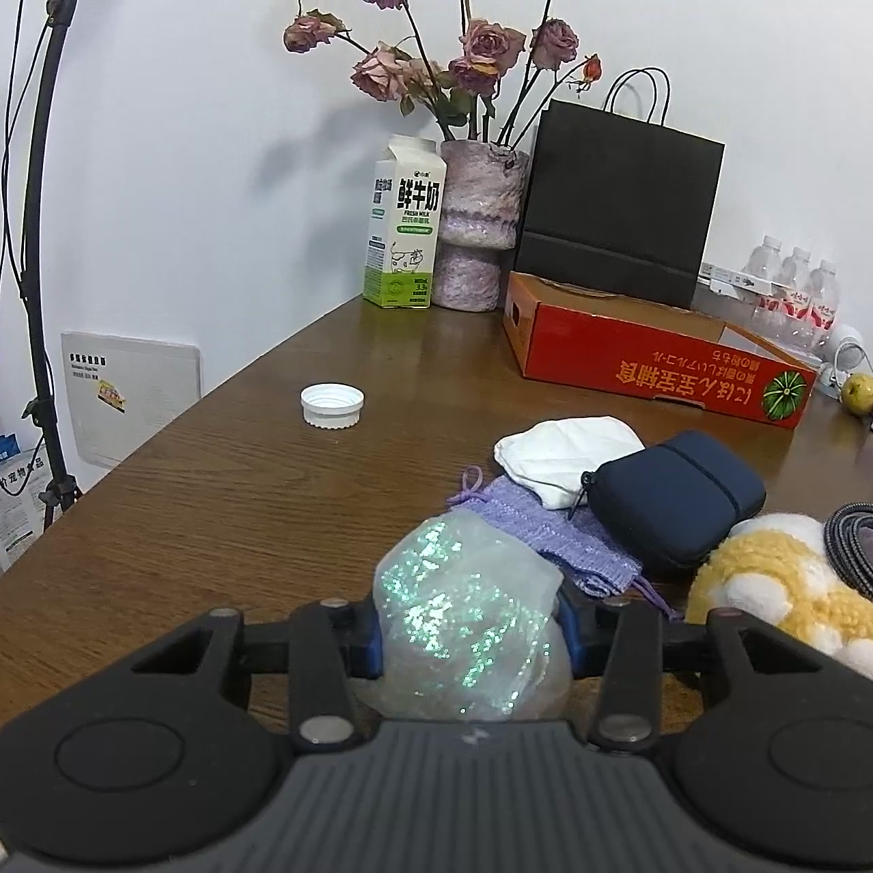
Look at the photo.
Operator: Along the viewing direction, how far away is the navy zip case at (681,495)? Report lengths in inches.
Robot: About 10 in
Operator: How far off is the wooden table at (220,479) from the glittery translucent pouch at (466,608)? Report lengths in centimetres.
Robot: About 19 cm
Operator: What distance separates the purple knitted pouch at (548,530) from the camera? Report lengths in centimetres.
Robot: About 24 cm
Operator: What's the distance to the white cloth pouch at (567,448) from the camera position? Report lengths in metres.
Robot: About 0.30 m
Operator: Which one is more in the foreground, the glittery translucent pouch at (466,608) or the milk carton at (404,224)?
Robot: The glittery translucent pouch
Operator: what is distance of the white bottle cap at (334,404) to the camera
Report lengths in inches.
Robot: About 12 in
